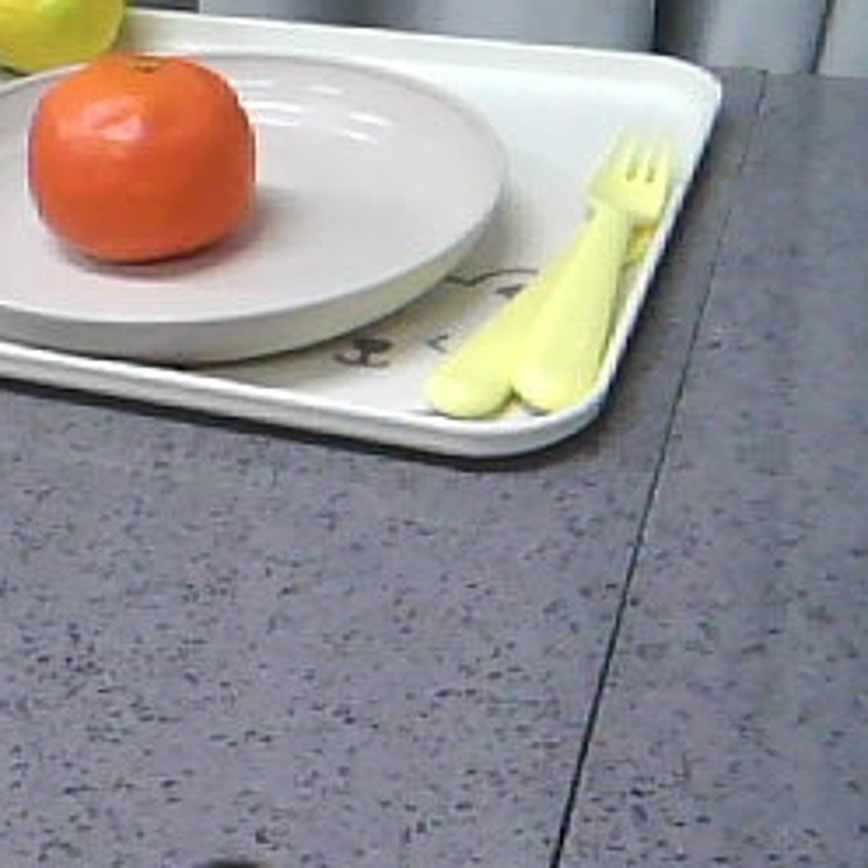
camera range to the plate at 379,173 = 58.1 centimetres
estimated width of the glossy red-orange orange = 6.9 centimetres
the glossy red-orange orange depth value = 50.8 centimetres
